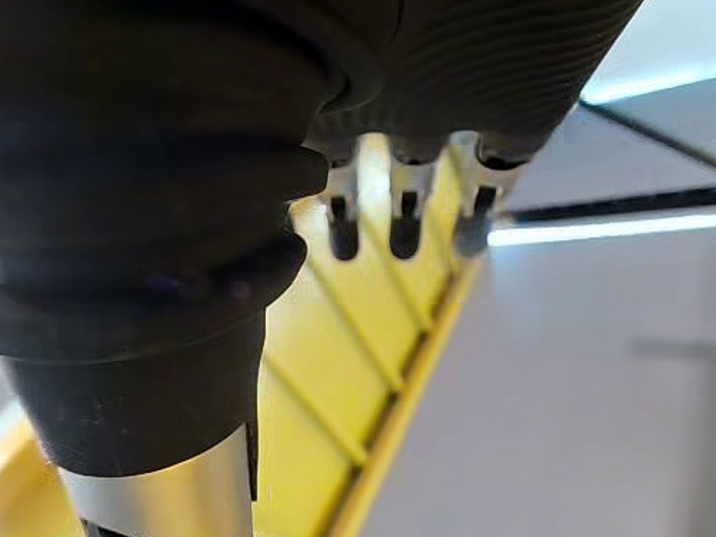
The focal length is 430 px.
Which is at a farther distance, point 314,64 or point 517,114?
point 517,114

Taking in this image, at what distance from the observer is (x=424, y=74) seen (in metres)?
0.08

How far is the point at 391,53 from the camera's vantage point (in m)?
0.07

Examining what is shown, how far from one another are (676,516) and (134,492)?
1.01m

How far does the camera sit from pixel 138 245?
5.5 cm

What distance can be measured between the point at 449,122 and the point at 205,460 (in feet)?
0.27

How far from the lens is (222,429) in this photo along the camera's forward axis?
74 mm

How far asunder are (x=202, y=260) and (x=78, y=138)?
2.0 cm

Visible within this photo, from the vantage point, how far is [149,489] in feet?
0.23

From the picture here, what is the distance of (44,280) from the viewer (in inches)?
2.14

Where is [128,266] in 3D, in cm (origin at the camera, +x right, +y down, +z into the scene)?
(-3.0, 0.0, 5.6)

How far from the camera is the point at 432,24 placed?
0.07 meters

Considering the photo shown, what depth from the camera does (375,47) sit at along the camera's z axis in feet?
0.21

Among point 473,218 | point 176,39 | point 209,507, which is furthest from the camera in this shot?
point 473,218

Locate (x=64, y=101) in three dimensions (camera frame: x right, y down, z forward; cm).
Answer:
(-3.1, -1.8, 4.6)

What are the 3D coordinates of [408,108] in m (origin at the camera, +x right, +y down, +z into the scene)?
(0.010, -0.032, 0.089)

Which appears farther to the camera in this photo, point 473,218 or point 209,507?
point 473,218

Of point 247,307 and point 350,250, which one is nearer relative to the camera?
point 247,307

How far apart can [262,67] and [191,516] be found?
0.253ft

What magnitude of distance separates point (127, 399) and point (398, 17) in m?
0.07

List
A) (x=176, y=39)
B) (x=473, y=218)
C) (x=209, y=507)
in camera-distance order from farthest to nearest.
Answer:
(x=473, y=218) > (x=209, y=507) > (x=176, y=39)

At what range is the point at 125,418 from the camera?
0.06m
